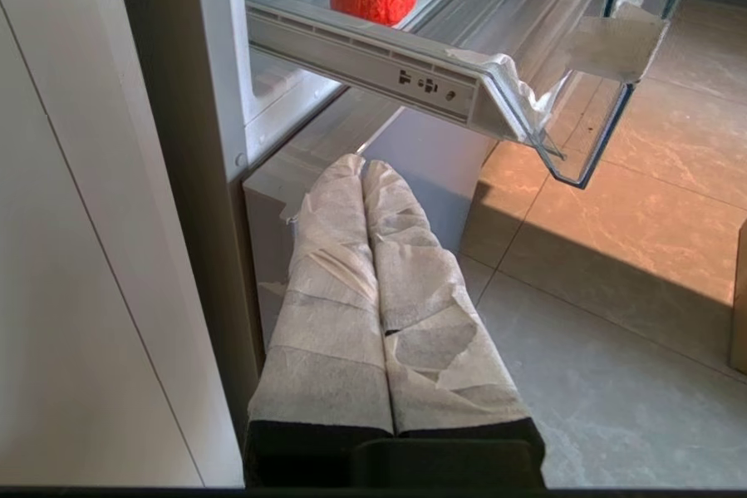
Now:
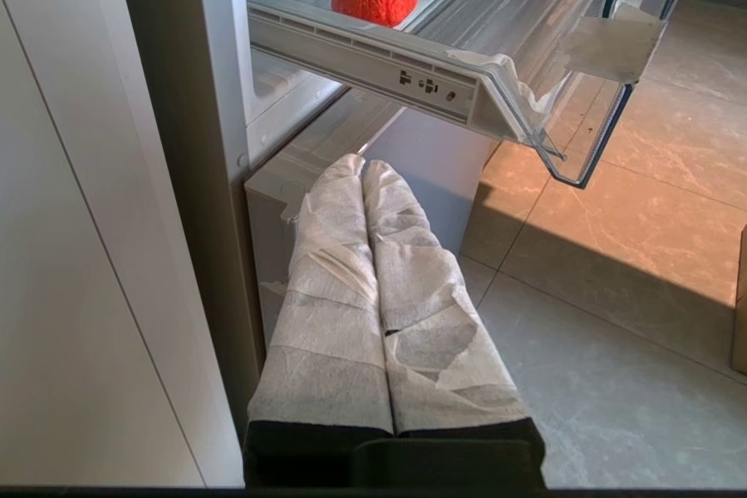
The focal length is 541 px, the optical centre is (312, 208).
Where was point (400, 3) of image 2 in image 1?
[399, 2]
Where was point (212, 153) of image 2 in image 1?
[210, 153]
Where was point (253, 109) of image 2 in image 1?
[252, 108]
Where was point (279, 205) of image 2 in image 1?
[278, 205]
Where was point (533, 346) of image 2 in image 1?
[531, 344]
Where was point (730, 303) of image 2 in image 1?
[728, 301]
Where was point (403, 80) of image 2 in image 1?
[402, 79]
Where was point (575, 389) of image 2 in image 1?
[573, 387]
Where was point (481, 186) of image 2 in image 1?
[480, 185]
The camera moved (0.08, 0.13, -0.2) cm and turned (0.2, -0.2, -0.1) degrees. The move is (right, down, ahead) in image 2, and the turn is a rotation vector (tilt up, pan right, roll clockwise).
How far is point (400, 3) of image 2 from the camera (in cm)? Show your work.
In image 1: (399, 2)
Lens distortion: small
With the camera's turn undone = (399, 2) rotated by (-0.2, 0.2, 0.1) degrees = (401, 4)
Parallax in x = 401 - 400 = 1 px, too small to triangulate
Estimated depth ≈ 45.2 cm
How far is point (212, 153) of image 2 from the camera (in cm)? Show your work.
In image 1: (210, 153)
Lens distortion: small
With the camera's turn undone = (210, 153) rotated by (-0.2, 0.2, 0.1) degrees = (212, 155)
Parallax in y = 155 - 153 = 2 px, too small to triangulate
Estimated depth ≈ 38.5 cm
